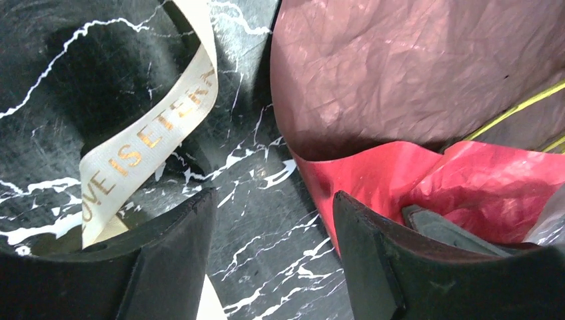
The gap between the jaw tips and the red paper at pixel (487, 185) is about 0.204 meters.
